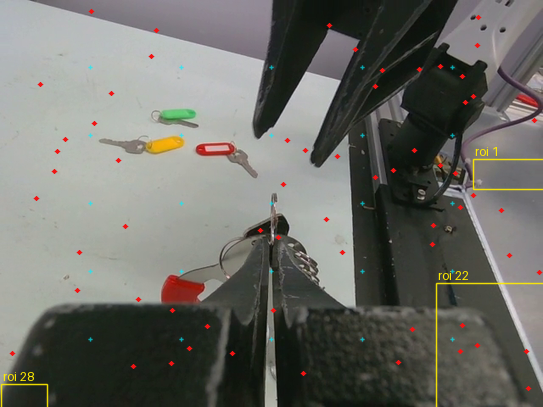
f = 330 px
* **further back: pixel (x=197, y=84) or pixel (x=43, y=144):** pixel (x=197, y=84)
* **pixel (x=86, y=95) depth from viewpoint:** 45.2 centimeters
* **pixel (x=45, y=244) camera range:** 28.6 centimeters
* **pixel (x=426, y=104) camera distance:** 39.6 centimeters
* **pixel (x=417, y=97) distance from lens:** 40.0 centimeters
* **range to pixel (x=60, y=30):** 56.5 centimeters
